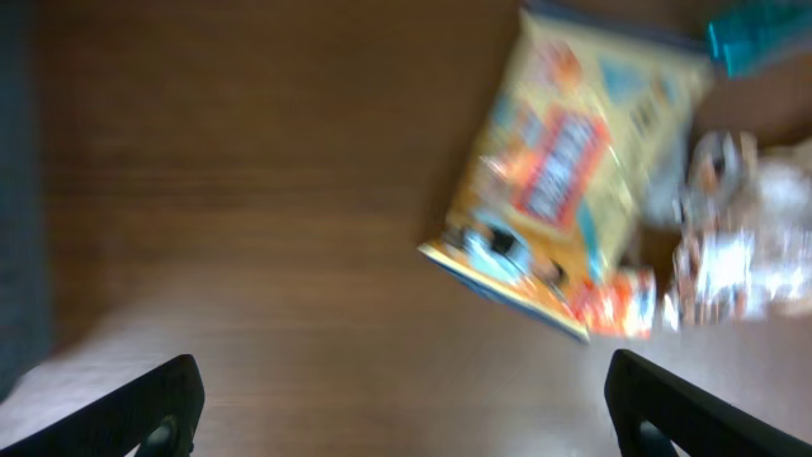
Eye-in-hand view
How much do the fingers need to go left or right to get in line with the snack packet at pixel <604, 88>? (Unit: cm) Right 14.4 centimeters
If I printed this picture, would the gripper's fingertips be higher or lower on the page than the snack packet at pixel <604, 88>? Lower
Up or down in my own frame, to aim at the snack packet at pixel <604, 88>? Up
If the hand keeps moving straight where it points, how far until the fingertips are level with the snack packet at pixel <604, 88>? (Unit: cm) About 24.2 centimeters
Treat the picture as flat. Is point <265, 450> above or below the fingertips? Below
